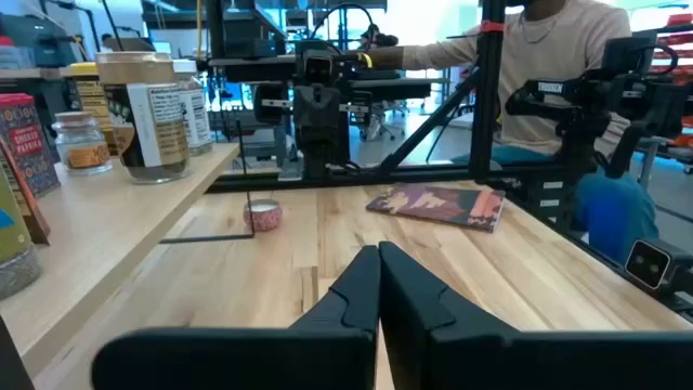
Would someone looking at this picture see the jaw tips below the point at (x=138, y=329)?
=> No
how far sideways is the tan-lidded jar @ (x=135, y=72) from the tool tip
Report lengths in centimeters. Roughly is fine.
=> Left by 20cm
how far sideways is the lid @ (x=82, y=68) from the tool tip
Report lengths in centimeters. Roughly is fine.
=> Left by 31cm
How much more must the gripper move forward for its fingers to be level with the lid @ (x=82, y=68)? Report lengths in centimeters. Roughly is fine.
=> 31cm
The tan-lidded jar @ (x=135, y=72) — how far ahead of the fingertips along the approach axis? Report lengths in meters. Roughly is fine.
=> 0.23m
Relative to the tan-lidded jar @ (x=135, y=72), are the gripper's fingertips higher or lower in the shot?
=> Lower
